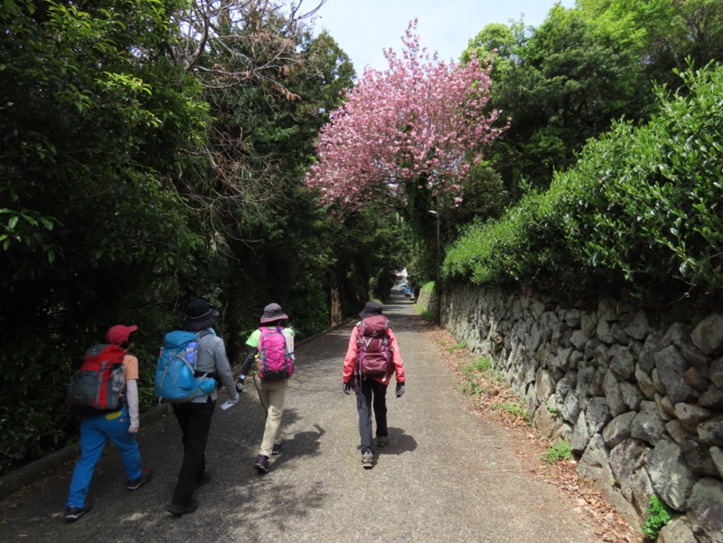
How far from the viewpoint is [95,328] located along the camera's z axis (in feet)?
14.5

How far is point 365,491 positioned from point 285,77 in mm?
8748

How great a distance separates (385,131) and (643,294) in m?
12.9

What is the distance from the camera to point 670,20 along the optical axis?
16.6 metres

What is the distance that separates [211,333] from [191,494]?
4.44ft

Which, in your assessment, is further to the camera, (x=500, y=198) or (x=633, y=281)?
(x=500, y=198)

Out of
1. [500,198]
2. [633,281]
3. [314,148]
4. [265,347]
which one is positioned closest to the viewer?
[633,281]

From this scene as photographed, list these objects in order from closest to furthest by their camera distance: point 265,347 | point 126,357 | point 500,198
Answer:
point 126,357
point 265,347
point 500,198

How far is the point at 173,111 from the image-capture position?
380 cm

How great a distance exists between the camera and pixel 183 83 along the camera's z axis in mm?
4102

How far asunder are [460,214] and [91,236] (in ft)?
50.2

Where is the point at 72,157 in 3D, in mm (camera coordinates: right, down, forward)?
(-2159, -848, 2891)

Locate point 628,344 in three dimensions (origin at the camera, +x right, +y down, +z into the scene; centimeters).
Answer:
(226, 62, 328)

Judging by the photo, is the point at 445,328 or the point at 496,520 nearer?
the point at 496,520

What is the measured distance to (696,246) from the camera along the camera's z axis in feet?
7.70

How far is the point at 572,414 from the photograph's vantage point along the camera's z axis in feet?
13.4

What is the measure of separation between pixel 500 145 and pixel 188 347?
1747cm

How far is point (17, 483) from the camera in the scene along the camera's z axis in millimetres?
3617

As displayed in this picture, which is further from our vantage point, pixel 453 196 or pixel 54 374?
pixel 453 196

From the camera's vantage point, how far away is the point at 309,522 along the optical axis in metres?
3.14

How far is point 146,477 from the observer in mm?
3807

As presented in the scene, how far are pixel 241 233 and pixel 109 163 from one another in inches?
247

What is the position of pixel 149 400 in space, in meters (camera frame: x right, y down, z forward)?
(-3.11, 1.89, 5.67)
